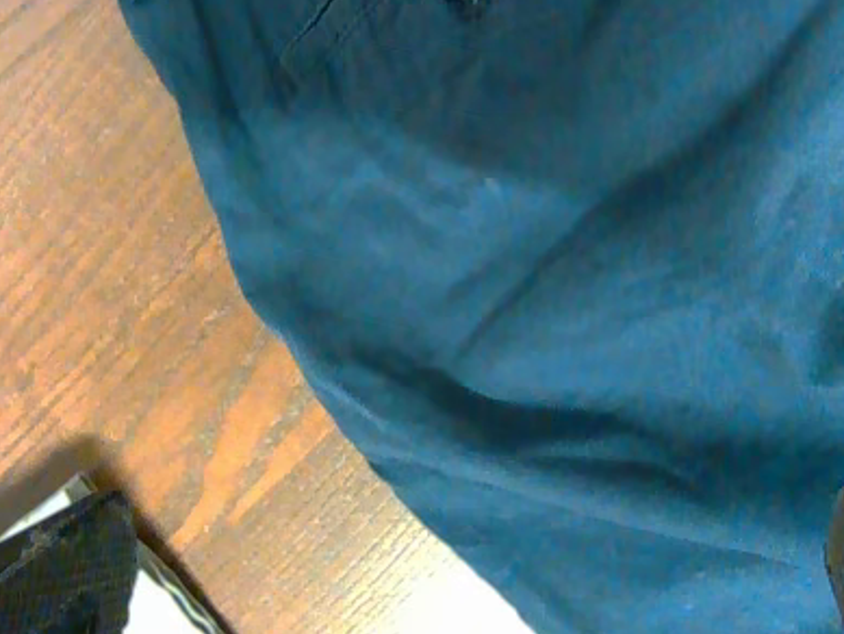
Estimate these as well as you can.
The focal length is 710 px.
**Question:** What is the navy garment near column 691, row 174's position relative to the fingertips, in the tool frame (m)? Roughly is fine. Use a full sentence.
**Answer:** Travel 0.06 m to the right, 0.02 m up and 0.11 m forward.

